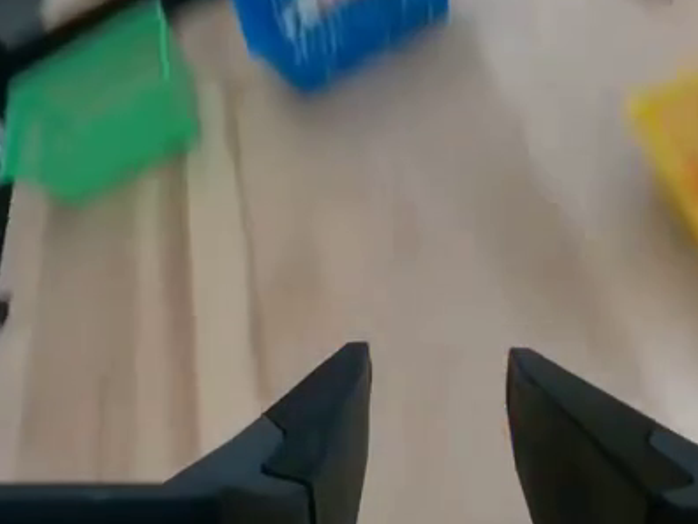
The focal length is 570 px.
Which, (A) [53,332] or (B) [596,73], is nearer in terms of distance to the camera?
(B) [596,73]

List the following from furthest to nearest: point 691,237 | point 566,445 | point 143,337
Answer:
point 143,337 → point 691,237 → point 566,445

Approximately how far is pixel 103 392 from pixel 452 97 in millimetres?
296

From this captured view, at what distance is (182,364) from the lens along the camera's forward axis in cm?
36.1

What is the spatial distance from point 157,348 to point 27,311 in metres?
0.14

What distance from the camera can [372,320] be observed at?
0.32m

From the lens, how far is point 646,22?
13.25 inches

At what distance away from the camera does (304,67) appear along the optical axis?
1.358ft

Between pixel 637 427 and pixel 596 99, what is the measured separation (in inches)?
11.86

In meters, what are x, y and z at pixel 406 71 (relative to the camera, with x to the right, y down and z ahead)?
(0.041, -0.133, 0.401)

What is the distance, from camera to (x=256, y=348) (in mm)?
344

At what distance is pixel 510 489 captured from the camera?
9.86 inches

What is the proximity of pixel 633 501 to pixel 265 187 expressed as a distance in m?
0.36

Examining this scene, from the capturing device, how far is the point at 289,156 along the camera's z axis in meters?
0.41

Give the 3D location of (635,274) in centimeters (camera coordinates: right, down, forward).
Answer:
(14.1, 0.6, 27.0)

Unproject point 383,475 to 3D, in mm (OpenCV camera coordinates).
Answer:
(17, 104, 278)

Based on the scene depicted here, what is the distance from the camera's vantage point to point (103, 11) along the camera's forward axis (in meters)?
0.58

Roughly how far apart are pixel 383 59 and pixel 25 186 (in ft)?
1.12

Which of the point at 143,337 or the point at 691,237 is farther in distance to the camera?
the point at 143,337

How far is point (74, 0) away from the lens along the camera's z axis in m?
0.64

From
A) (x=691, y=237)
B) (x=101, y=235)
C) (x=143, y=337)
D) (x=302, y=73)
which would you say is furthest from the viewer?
(x=101, y=235)

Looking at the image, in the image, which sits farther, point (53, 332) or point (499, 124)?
point (53, 332)

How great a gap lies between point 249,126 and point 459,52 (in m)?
0.17
